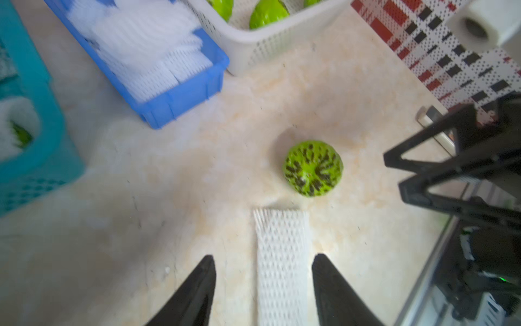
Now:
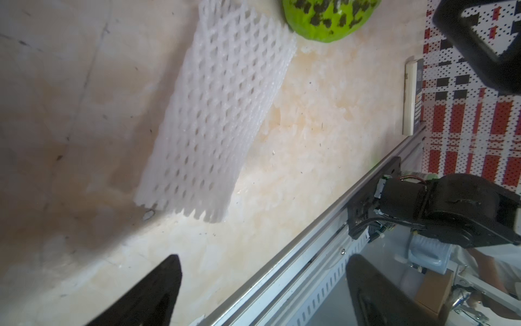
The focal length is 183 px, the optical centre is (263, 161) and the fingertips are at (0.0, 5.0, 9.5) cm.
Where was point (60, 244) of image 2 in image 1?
out of view
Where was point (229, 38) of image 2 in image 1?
[272, 235]
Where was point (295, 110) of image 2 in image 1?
[330, 232]
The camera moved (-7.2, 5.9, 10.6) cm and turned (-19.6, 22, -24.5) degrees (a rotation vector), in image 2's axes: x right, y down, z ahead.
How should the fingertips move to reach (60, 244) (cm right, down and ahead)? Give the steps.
In image 1: out of view, so can't triangulate
Estimated depth ~ 9.7 cm
Right of the camera ~ -10.8 cm
Down from the camera ~ 4.2 cm
From the fingertips = (right, down, depth) - fingertips = (-10.8, 4.2, 9.7) - (0.0, 5.0, 9.5) = (-10.8, -0.8, 0.2) cm
Would the fingertips close on that exact spot? no
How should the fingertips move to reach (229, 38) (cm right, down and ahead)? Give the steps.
In image 1: (272, 235)
Lens distortion: small, but non-square pixels can throw off triangulation
Estimated depth ~ 13.2 cm
Right of the camera ~ -2.4 cm
Down from the camera ~ -8.3 cm
From the fingertips = (right, down, depth) - fingertips = (-2.4, -8.3, 13.2) - (0.0, 5.0, 9.5) = (-2.4, -13.3, 3.7) cm
Would the fingertips close on that exact spot? no
